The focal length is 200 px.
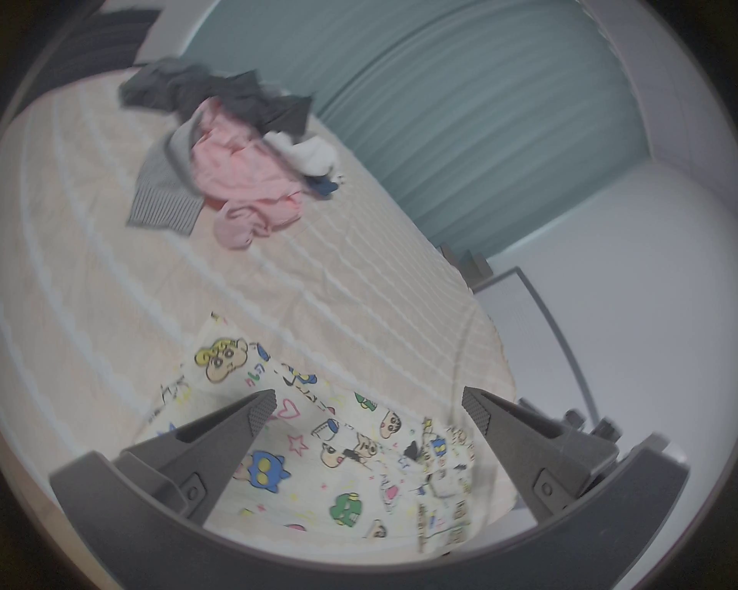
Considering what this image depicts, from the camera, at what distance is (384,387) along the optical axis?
0.330 meters

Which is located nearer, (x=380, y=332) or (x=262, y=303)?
(x=262, y=303)

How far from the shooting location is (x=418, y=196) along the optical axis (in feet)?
4.478

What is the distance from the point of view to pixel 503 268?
1436 millimetres

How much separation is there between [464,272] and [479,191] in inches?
26.89

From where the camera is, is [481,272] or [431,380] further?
[481,272]

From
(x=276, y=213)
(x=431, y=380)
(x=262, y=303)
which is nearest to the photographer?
(x=262, y=303)

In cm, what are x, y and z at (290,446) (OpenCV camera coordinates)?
(-8.2, 16.0, 16.9)

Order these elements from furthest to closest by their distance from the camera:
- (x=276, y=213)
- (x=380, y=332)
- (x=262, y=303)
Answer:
1. (x=380, y=332)
2. (x=276, y=213)
3. (x=262, y=303)

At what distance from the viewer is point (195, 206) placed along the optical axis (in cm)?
20.4

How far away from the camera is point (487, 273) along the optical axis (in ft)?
4.908

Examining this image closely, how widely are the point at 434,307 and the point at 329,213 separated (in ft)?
1.625

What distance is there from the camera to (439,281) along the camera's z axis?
3.139 feet

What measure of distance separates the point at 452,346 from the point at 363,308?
1.439 feet

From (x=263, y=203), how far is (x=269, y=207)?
13 mm

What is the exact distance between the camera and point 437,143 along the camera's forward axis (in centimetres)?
108.8

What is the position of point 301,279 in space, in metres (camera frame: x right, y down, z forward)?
(-0.108, -0.026, 0.313)

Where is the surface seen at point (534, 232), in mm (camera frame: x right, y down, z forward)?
(1452, -544, 1373)

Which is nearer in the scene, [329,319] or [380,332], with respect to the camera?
[329,319]

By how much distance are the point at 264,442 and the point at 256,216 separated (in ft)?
0.958

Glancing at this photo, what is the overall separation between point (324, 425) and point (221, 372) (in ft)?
0.392

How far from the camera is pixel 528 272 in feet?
4.025

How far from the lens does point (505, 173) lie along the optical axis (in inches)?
44.36
